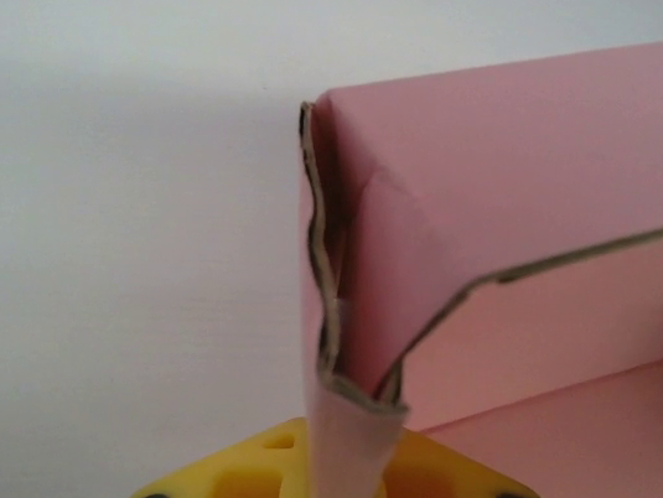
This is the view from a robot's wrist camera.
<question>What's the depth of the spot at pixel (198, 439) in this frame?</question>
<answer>17.6 cm</answer>
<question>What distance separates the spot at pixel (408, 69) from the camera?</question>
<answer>30.6 cm</answer>
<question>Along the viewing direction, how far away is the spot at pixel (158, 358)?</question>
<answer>18.5 cm</answer>
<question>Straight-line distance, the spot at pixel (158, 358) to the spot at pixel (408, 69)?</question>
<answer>22.6 cm</answer>
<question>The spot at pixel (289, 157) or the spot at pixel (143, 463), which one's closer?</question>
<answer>the spot at pixel (143, 463)</answer>
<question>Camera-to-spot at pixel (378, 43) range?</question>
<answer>30.8 cm</answer>
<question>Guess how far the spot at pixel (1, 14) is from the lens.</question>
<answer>23.2 cm</answer>
